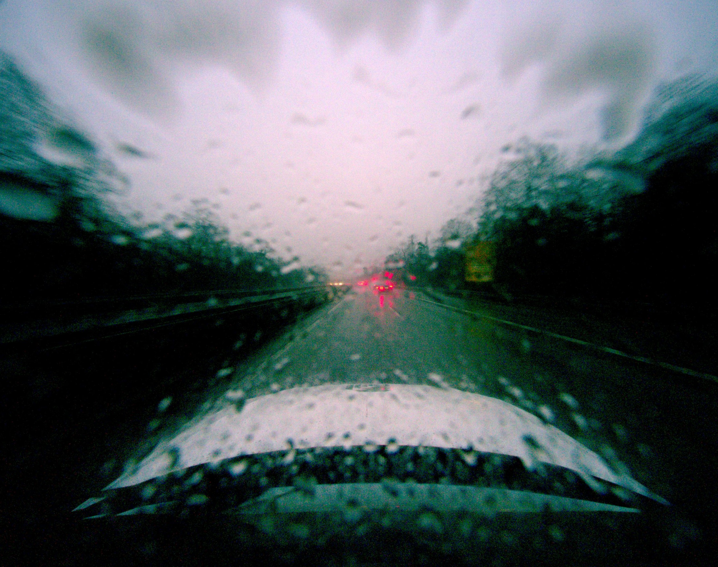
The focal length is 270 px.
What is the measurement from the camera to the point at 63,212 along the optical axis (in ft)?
97.7

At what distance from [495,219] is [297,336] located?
2438cm

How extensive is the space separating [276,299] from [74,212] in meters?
34.9

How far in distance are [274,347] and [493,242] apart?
25.5 m

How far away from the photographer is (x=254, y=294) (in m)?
9.87

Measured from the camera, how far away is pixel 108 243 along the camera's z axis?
3118cm

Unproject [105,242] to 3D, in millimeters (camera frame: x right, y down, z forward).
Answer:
(-29805, -4511, 30986)

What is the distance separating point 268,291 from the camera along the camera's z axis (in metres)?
10.9

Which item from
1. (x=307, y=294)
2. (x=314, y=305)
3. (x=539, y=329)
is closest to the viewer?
(x=539, y=329)

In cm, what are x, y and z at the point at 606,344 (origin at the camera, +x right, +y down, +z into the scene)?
(569, 145, 630)

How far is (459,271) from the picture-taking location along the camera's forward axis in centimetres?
2680

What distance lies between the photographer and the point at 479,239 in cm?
2641

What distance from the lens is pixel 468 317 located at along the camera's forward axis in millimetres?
26504

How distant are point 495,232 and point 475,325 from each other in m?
9.09

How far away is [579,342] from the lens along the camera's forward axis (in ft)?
22.0

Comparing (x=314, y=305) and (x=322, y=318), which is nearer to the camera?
(x=322, y=318)

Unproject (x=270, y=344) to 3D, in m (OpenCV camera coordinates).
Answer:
(-2.39, 1.57, 6.85)

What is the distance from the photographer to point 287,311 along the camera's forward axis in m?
10.9

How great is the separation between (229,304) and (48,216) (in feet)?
92.5

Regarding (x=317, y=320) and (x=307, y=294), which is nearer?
(x=317, y=320)

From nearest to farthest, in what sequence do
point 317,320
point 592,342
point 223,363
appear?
point 223,363
point 592,342
point 317,320

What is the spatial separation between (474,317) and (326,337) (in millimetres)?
22244
